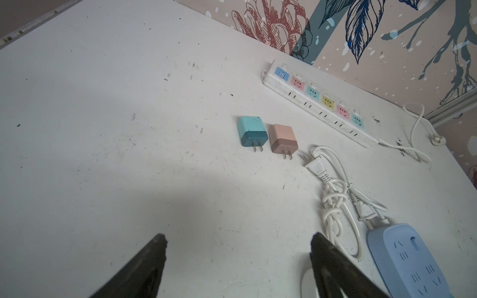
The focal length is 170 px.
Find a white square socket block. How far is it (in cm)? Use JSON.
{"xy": [289, 83], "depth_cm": 38.0}
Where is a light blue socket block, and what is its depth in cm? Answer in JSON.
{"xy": [410, 270], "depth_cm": 23.9}
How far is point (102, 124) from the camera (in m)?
0.22
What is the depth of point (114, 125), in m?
0.23
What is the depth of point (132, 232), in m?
0.18
